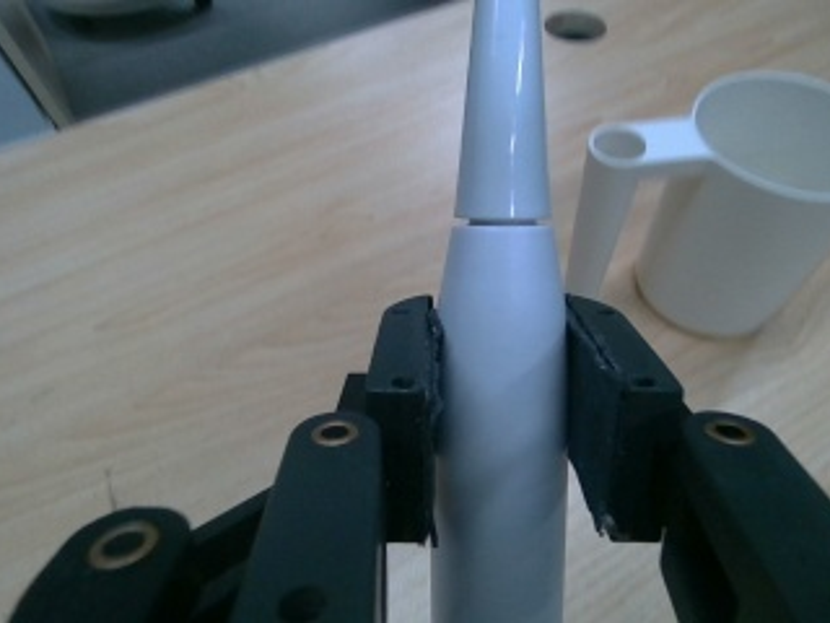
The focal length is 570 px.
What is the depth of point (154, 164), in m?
0.358
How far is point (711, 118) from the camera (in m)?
0.241
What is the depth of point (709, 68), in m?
0.409
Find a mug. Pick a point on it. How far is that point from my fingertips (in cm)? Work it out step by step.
Where the fingertips would meet: at (486, 349), depth: about 11.4 cm
Mug: at (779, 157), depth: about 25.2 cm
Ahead = object depth - fingertip depth = 25.2 - 11.4 = 13.8 cm
Right of the fingertips: about 14.4 cm
Down from the fingertips: about -7.7 cm
Total distance = sqrt(ahead^2 + right^2 + down^2) = sqrt(13.8^2 + 14.4^2 + (-7.7)^2) = 21.4 cm
